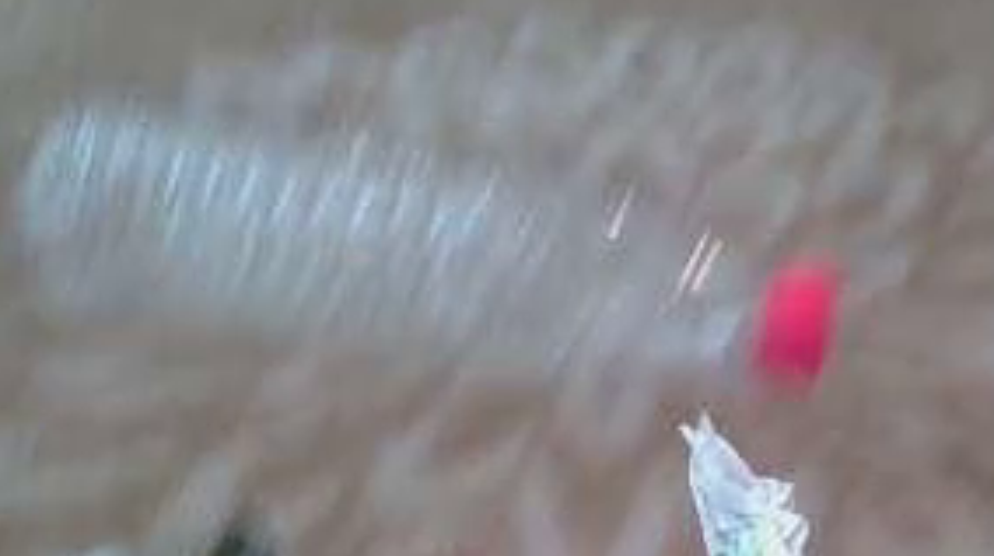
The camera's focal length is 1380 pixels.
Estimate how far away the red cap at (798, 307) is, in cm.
39.6
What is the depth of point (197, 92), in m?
0.528
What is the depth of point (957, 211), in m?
0.502
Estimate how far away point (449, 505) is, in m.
0.369
